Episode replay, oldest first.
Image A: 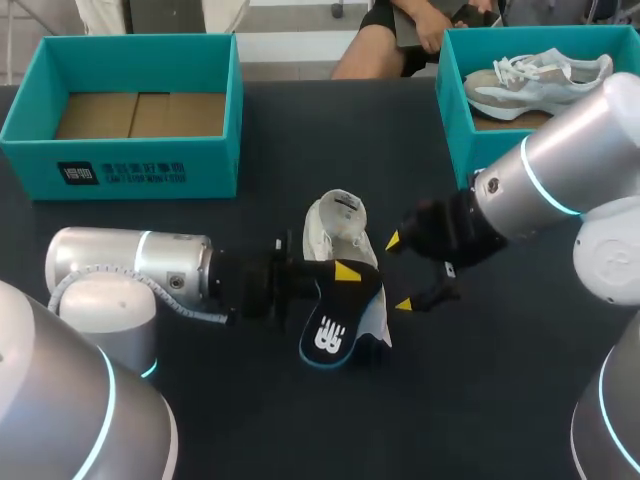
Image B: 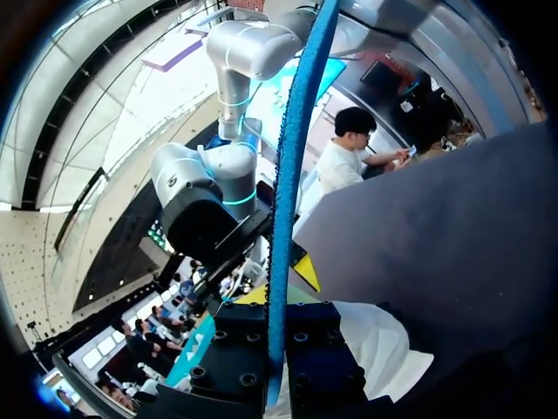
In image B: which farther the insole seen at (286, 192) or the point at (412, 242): the point at (412, 242)
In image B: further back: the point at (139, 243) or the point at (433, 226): the point at (139, 243)
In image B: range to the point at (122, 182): 397 cm
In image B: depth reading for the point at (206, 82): 423 cm
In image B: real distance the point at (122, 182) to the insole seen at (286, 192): 610 cm
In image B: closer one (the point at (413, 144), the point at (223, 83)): the point at (223, 83)
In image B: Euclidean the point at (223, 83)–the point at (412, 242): 54 cm
